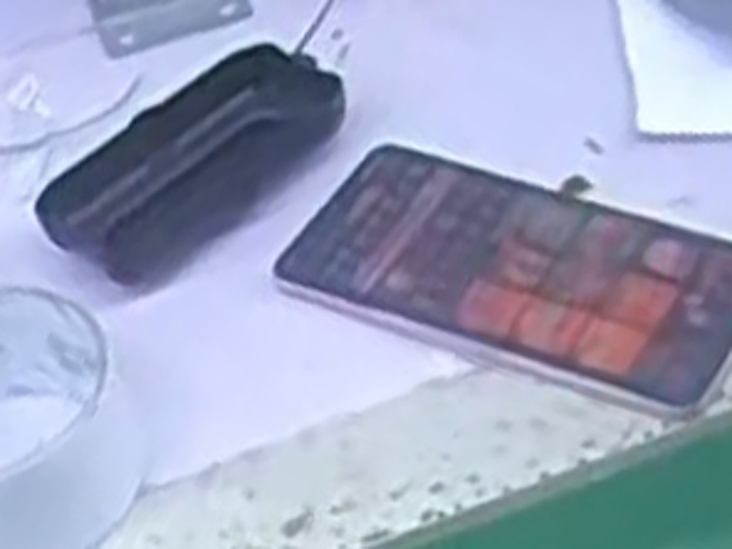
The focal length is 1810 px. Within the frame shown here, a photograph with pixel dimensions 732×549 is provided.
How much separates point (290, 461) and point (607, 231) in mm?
132

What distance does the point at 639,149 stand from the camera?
0.62m

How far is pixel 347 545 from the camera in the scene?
530 mm

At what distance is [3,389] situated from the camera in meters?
0.58

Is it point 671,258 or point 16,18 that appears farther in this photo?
point 16,18

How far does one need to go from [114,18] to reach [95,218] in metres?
0.13

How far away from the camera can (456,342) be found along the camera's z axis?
22.58 inches

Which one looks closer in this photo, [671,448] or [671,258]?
[671,448]

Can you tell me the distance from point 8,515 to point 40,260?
0.319 ft

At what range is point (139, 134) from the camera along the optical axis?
0.65m

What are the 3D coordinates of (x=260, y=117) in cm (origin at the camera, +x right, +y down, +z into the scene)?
(-3.7, -5.6, 65.0)

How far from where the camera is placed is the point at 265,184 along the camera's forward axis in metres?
0.65

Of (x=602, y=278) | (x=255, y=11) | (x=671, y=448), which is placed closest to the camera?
(x=671, y=448)

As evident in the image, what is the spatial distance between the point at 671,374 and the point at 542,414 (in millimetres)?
42

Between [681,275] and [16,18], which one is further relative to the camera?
[16,18]

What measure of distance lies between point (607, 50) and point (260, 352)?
0.20 m

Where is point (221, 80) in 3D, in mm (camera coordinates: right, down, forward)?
(-52, -71, 665)

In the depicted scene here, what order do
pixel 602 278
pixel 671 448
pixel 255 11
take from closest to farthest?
pixel 671 448 → pixel 602 278 → pixel 255 11

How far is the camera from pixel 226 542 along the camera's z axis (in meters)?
0.54

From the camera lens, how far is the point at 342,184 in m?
0.65

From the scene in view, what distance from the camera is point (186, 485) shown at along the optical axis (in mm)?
558

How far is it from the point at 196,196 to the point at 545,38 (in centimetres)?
16.1

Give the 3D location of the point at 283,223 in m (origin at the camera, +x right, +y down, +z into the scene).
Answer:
(-0.029, -0.018, 0.637)
